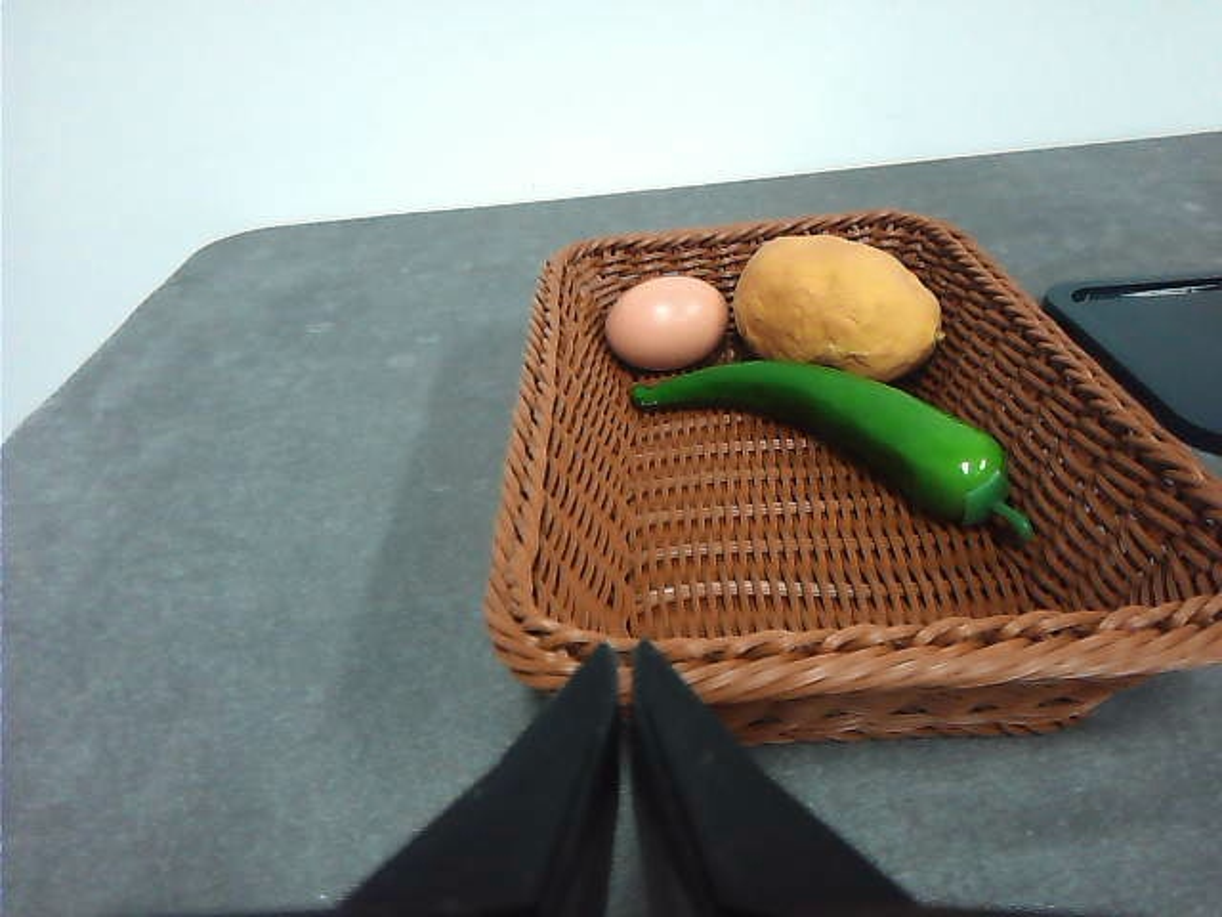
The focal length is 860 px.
**Question:** What does the pale pink egg-like fruit seen at (669, 321) measure across?
A: 37.1 centimeters
B: 19.9 centimeters
C: 10.7 centimeters
D: 5.7 centimeters
**Answer:** D

**Question:** Determine the distance from the green pepper seen at (862, 421) to the orange round fruit seen at (839, 306).
A: 6.2 centimeters
B: 1.5 centimeters
C: 3.0 centimeters
D: 0.7 centimeters
**Answer:** A

**Question:** Report the depth value at the orange round fruit seen at (839, 306).
A: 70.4 centimeters
B: 35.8 centimeters
C: 138.6 centimeters
D: 273.0 centimeters
**Answer:** B

**Question:** What's the as-the-crow-flies distance from the pale pink egg-like fruit seen at (669, 321) to the wicker basket seen at (571, 572)?
A: 12.2 centimeters
B: 8.6 centimeters
C: 6.1 centimeters
D: 17.4 centimeters
**Answer:** D

**Question:** Quick one: the pale pink egg-like fruit seen at (669, 321) or the wicker basket, which is farther out from the camera?
A: the wicker basket
B: the pale pink egg-like fruit
**Answer:** B

